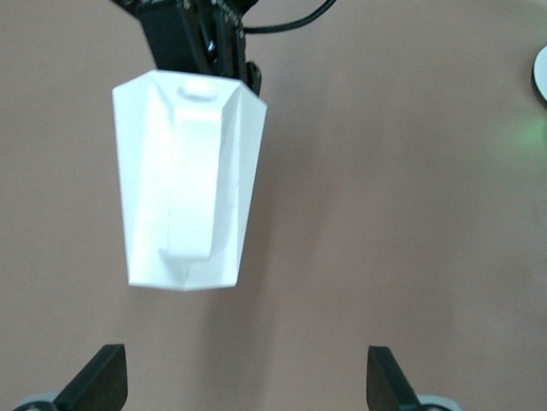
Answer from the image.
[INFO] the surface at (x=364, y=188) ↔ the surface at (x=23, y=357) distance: 0.508 metres
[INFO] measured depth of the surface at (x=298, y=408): 0.525 metres
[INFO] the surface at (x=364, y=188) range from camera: 0.610 metres
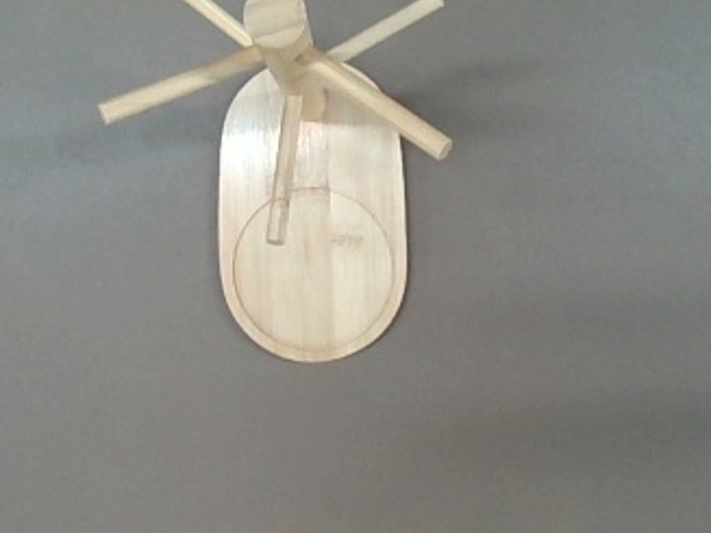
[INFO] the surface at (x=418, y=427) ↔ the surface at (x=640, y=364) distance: 0.174 metres
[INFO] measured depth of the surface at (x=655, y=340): 0.641 metres
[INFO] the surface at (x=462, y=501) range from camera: 0.649 metres
